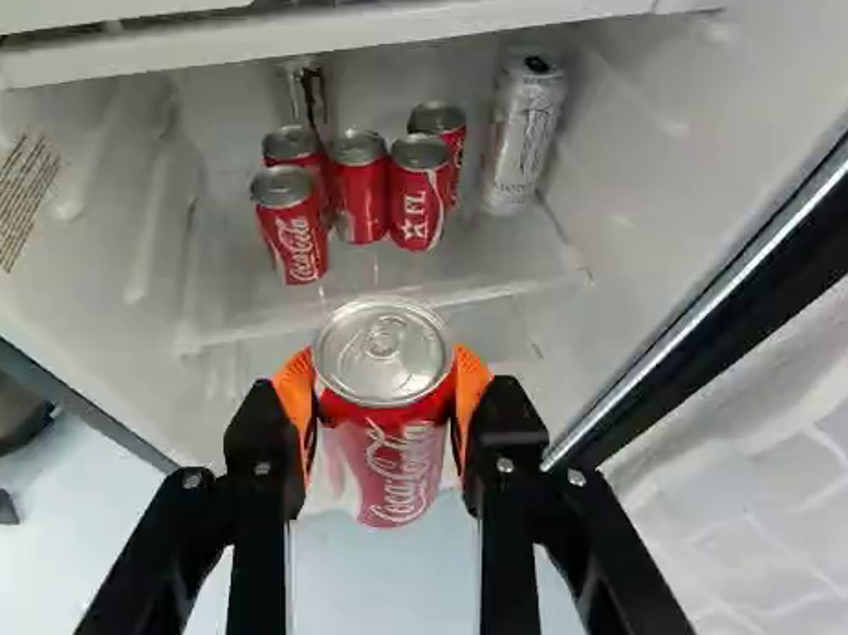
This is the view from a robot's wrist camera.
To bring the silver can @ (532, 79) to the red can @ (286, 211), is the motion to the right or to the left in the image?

Left.

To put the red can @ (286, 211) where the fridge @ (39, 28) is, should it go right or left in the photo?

Left.

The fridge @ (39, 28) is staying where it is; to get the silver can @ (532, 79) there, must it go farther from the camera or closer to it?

Closer.

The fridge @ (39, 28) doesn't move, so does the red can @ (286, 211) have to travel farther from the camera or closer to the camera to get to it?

Closer.

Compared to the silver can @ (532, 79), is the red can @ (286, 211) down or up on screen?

Down.

